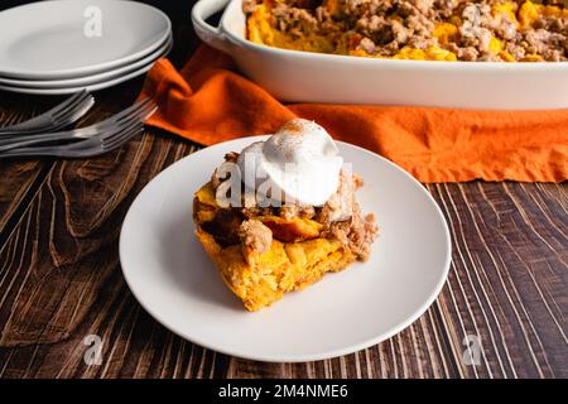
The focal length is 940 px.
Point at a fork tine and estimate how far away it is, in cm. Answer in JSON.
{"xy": [125, 112], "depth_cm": 71.9}
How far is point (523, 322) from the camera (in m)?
0.542
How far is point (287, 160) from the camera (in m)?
0.540
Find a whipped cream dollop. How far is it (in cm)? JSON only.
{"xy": [293, 164], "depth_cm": 53.7}
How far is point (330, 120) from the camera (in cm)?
70.4
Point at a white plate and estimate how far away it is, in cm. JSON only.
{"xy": [297, 313], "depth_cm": 52.4}
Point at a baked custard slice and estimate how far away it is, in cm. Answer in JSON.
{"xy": [282, 216], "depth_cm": 53.2}
